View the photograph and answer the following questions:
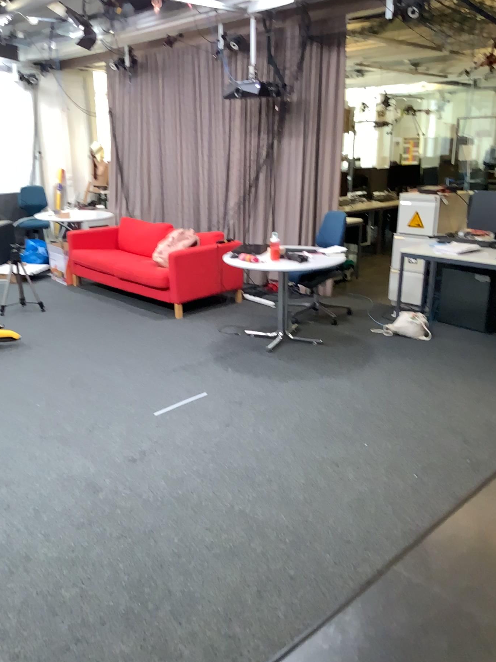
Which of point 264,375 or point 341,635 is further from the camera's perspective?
point 264,375

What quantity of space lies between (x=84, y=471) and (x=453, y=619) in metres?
1.82

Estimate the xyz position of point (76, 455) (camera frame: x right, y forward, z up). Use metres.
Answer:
(-0.92, 3.12, -0.67)

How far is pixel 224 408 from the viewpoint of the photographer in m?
3.67

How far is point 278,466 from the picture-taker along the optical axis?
3.01 m

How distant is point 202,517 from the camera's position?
2.59 metres

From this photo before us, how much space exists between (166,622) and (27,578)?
1.98ft

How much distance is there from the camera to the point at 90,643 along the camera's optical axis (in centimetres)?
193

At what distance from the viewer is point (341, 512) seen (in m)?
2.63

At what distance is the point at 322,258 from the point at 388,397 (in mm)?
1359

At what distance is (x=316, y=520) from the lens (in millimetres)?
2577

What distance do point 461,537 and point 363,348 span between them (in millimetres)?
2419

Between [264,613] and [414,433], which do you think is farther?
[414,433]

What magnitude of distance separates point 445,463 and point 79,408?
7.23 ft

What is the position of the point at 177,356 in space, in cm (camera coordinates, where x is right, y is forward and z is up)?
(-55, 456, -20)

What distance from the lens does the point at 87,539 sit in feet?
8.02

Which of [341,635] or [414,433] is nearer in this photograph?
[341,635]

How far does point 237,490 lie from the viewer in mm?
2798

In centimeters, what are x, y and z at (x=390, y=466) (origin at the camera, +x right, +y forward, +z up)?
(74, 301, -70)

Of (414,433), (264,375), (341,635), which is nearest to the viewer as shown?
(341,635)

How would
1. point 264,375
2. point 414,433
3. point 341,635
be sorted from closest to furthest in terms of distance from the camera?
1. point 341,635
2. point 414,433
3. point 264,375

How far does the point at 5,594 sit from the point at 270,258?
10.2ft

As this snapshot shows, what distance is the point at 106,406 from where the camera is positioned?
372 cm
